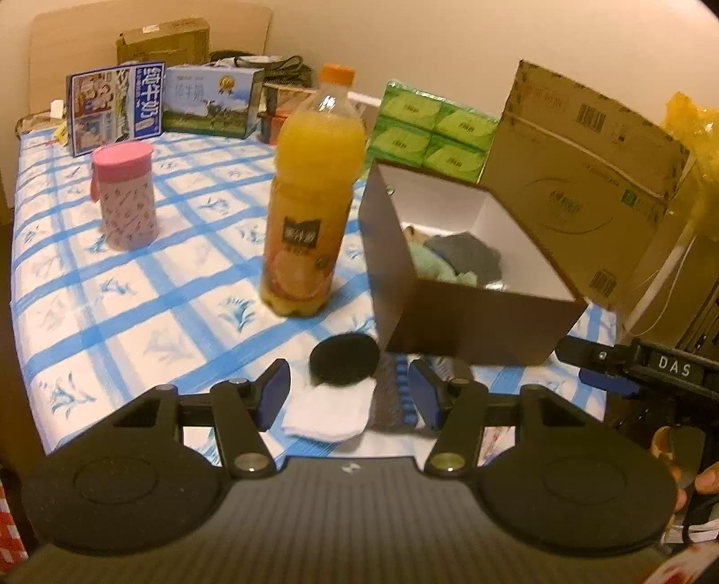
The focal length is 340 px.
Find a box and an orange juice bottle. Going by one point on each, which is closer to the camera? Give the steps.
Box: at (517, 325), depth ≈ 34.1 cm
Orange juice bottle: at (320, 143), depth ≈ 27.6 cm
Comparison: 27.6 < 34.1
Closer: orange juice bottle
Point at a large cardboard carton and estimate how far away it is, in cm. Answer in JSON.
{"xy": [590, 175], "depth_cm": 50.3}
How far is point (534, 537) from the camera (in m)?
0.034
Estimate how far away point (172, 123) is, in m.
0.793
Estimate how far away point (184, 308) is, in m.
0.350
